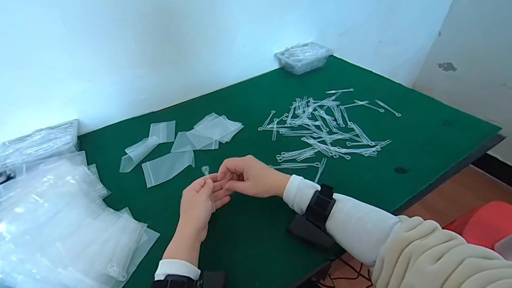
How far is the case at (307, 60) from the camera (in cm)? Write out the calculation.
Edges: (280, 66), (330, 48)
Real span ~ 19.9 cm
Apparent span = sqrt((330 - 280)**2 + (66 - 48)**2) = 53 px
Focal length ~ 220 px
Distance = focal length * real span / apparent span = 220 * 19.9 / 53 = 82.6 cm
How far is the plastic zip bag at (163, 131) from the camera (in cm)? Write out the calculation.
Edges: (149, 132), (175, 132)
Real span ~ 7.3 cm
Apparent span = 175 - 149 = 26 px
Distance = focal length * real span / apparent span = 220 * 7.3 / 26 = 61.8 cm
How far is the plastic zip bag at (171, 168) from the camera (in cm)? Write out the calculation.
Edges: (144, 176), (194, 156)
Real span ~ 12.8 cm
Apparent span = sqrt((194 - 144)**2 + (176 - 156)**2) = 54 px
Distance = focal length * real span / apparent span = 220 * 12.8 / 54 = 52.1 cm
